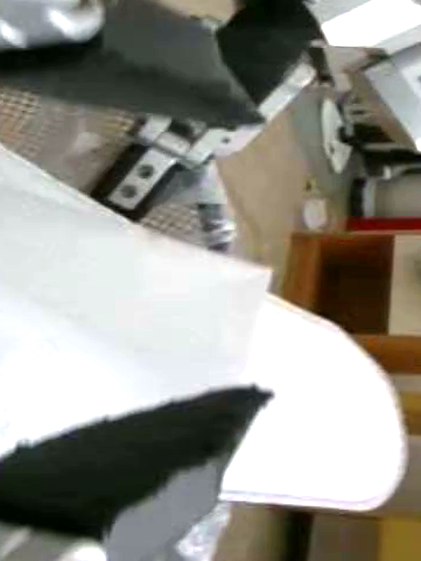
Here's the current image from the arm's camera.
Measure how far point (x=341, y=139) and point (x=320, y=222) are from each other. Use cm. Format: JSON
{"value_cm": 52}
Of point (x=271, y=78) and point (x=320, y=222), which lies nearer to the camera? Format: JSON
{"value": "point (x=271, y=78)"}
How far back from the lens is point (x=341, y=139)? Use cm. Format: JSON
{"value_cm": 248}
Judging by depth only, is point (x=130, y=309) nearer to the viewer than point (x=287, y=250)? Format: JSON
{"value": true}
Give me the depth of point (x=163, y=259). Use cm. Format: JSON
{"value_cm": 23}
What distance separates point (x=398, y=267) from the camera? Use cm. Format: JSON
{"value_cm": 182}
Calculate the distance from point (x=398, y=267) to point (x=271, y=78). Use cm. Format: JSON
{"value_cm": 167}
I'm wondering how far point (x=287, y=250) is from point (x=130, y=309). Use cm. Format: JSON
{"value_cm": 173}
